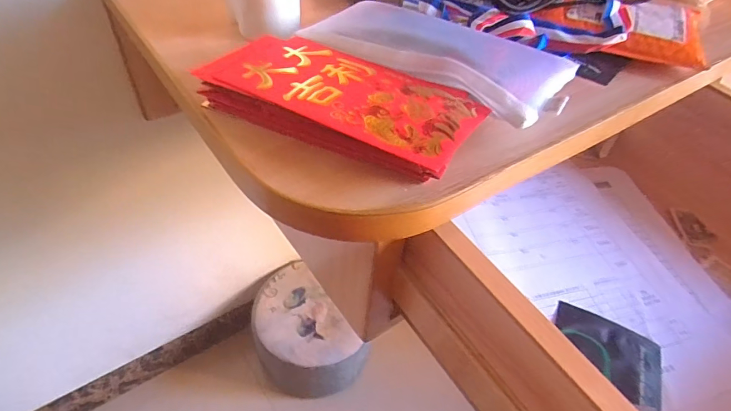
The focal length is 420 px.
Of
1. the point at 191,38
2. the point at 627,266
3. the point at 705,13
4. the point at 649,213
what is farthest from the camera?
the point at 705,13

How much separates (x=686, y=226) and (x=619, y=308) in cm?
16.0

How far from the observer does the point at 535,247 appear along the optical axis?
0.43 m

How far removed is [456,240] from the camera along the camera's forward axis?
28.0cm

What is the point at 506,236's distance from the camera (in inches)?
17.14

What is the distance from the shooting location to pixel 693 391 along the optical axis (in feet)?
1.15

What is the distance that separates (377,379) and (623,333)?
67.5cm

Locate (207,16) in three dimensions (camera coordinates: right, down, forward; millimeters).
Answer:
(-161, -191, 427)

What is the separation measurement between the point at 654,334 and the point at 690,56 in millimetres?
250

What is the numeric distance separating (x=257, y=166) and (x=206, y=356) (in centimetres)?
90.6

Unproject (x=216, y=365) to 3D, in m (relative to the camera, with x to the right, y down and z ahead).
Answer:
(-0.359, 0.385, 1.004)

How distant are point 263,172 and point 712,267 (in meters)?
0.46

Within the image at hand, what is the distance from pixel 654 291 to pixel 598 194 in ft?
0.42

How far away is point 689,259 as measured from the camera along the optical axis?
44.0 cm

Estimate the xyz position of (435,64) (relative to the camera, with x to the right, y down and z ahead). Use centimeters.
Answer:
(4.9, -9.9, 29.7)

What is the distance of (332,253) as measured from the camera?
0.41 m

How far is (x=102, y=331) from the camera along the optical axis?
2.675ft

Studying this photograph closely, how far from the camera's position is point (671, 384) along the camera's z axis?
352 millimetres

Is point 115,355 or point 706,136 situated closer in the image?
point 706,136

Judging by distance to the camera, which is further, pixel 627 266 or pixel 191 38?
pixel 627 266

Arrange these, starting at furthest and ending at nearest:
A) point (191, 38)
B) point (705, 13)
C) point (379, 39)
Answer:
point (705, 13) > point (191, 38) > point (379, 39)

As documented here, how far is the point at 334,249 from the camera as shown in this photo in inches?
16.23

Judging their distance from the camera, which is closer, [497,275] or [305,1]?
[497,275]
